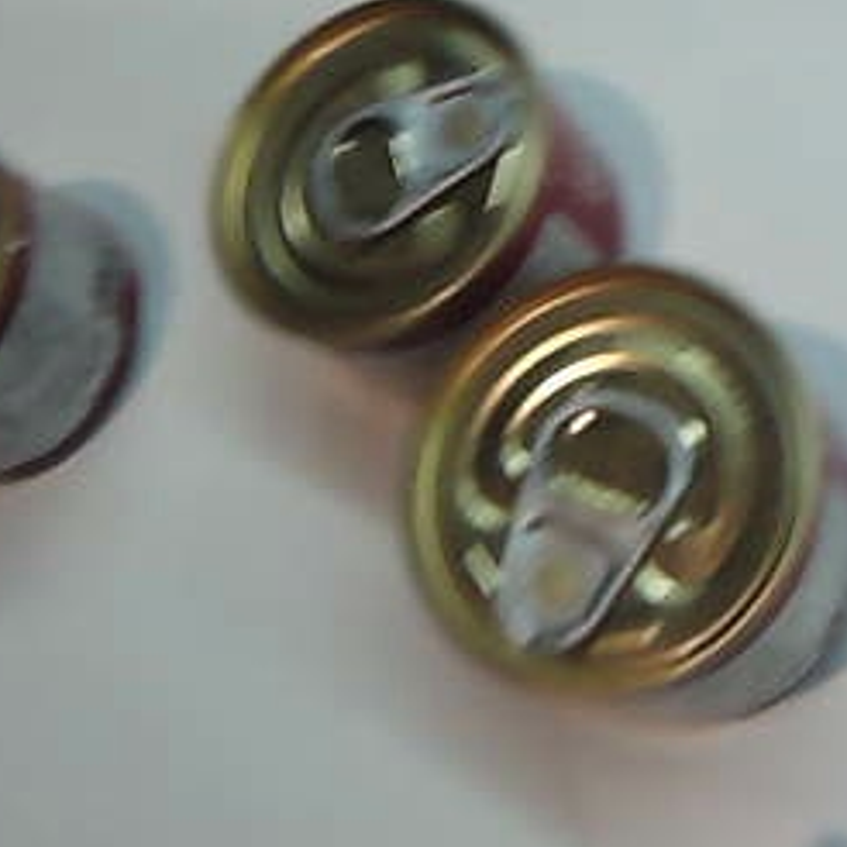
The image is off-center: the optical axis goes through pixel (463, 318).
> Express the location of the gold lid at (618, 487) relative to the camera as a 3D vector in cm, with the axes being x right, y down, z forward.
(1.9, 2.1, 19.3)
